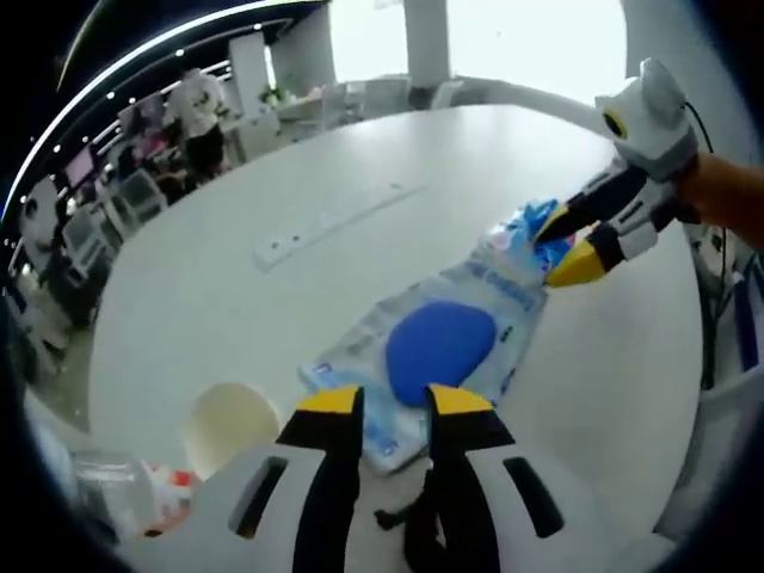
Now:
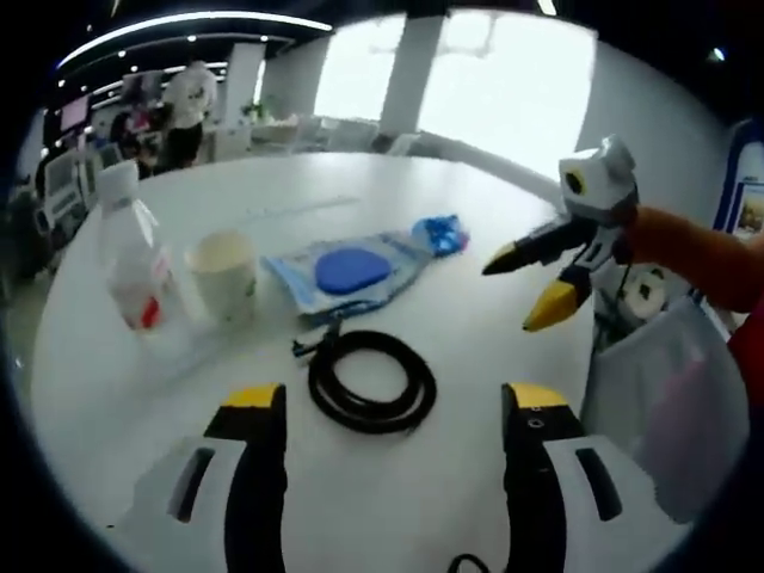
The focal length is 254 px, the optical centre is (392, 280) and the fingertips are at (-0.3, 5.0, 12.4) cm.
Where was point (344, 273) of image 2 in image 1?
[431, 360]
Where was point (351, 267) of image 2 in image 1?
[440, 345]
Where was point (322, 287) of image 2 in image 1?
[403, 397]
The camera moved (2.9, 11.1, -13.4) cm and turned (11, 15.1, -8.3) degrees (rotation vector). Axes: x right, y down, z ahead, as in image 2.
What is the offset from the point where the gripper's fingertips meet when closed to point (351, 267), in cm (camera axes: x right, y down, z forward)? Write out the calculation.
Match in image 1: (440, 345)
Lens distortion: small
Without the rotation = (440, 345) rotated by (-11, -15.1, 8.3) degrees = (359, 401)
Disparity in y = 401 − 267 = 134 px
Pixels from centre = 401 − 280 = 121 px
Depth = (focal length × move down − pixels from centre × move ahead) ÷ disparity = (254 × 11.1 − 121 × (-13.4)) ÷ 134 = (2819.4 − (-1621.4)) ÷ 134 = 4440.8 ÷ 134 = 33.1 cm
Right of the camera = (x − centre x) × depth ÷ focal length = (351 − 392) × 33.1 ÷ 254 = -5.3 cm
Down from the camera = (y − centre y) × depth ÷ focal length = (267 − 280) × 33.1 ÷ 254 = -1.7 cm
Offset = (right, down, depth) − fingertips = (-5.3, -1.7, 33.1) − (-0.3, 5.0, 12.4) = (-5.0, -6.7, 20.7) cm
Is that point where the fingertips would close? no
